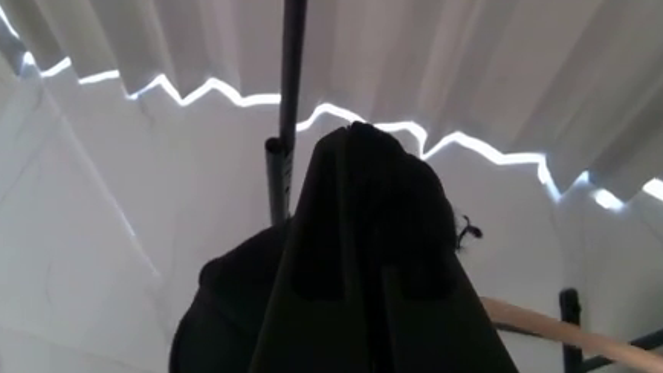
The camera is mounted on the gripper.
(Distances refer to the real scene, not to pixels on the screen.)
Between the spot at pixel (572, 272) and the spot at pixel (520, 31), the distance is 2.2 feet.
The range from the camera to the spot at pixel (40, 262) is 4.1 feet.
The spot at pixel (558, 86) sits 4.0 feet from the camera.
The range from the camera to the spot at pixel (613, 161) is 4.5 feet.
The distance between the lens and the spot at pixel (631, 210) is 4.8 feet.
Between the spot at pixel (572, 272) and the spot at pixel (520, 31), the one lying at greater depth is the spot at pixel (572, 272).
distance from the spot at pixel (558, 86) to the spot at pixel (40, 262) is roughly 4.5 feet
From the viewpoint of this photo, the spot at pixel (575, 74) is 3.8 feet away.
